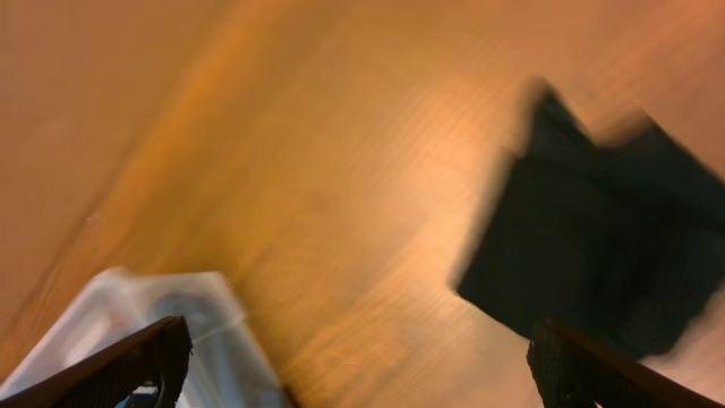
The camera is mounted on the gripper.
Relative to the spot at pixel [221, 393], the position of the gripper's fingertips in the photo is higher.
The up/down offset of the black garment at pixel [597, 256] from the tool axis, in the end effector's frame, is 4 inches down.
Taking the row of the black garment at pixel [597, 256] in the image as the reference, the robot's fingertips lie below it.
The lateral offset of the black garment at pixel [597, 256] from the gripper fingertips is 8 inches right.
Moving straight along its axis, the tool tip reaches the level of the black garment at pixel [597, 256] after 7 inches.
